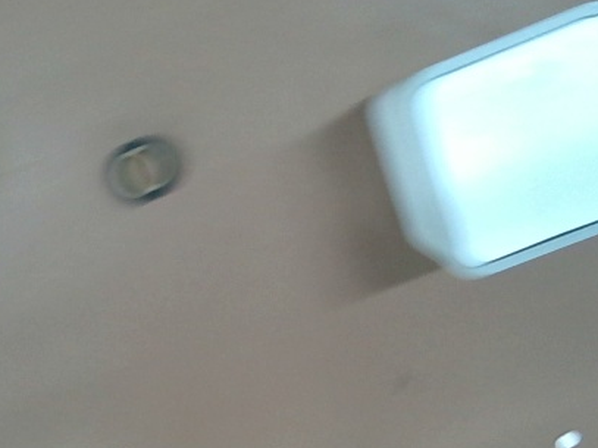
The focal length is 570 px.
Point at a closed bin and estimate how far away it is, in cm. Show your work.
Location: (525, 135)
Opposite edges: (489, 42), (566, 246)
Size in the image = sqrt((566 - 489)^2 + (246 - 42)^2) = 218 px
True size: about 15.0 cm
Depth = focal length * true size / size in the image = 570 * 15.0 / 218 = 39.2 cm
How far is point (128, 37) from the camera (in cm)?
46.1
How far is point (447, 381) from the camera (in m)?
0.549
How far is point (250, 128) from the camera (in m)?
0.482
